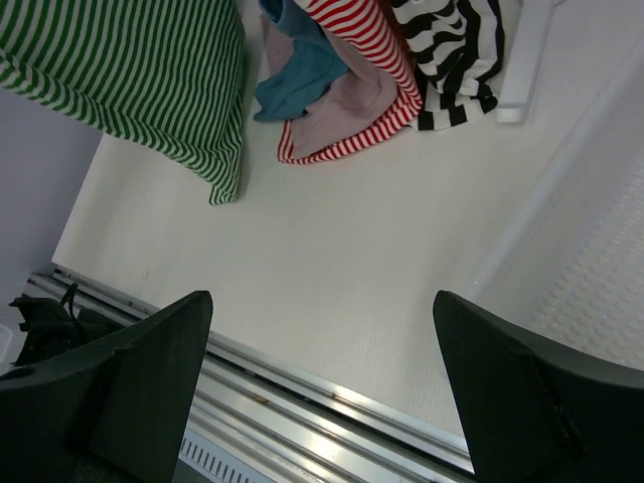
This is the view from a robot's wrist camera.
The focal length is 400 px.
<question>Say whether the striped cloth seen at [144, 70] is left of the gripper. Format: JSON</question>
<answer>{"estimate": true}</answer>
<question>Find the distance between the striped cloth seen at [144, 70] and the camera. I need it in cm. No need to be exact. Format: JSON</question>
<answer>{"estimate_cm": 46}</answer>
